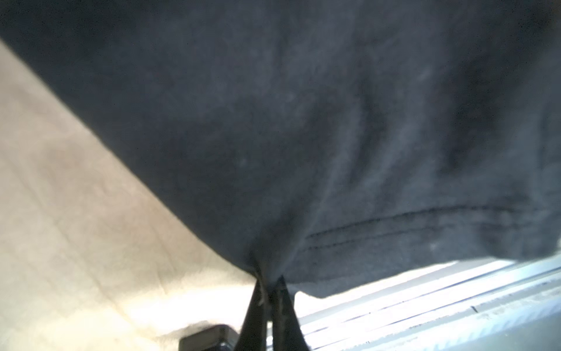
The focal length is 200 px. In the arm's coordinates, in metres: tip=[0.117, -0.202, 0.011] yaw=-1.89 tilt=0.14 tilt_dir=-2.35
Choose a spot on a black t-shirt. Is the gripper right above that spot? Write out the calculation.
Black t-shirt: at (343, 137)
Spot straight below the gripper: (268, 275)
Error right in the image ≈ 0.022 m
Error up in the image ≈ 0.070 m
Image right, in the arm's axes = (cos(yaw), sin(yaw)) = (cos(-1.89), sin(-1.89)) = (-0.314, -0.949)
Image up, in the arm's axes = (-sin(yaw), cos(yaw)) = (0.949, -0.314)
Move = error right × image right + error up × image up = 0.022 × (-0.314, -0.949) + 0.070 × (0.949, -0.314) = (0.060, -0.043) m
Target = tip + move = (0.117, -0.202) + (0.060, -0.043) = (0.177, -0.245) m
Length of the move = √(0.060² + (-0.043)²) = 0.074 m
Lined up (within 0.02 m)? 0.074 ≥ 0.02, so no
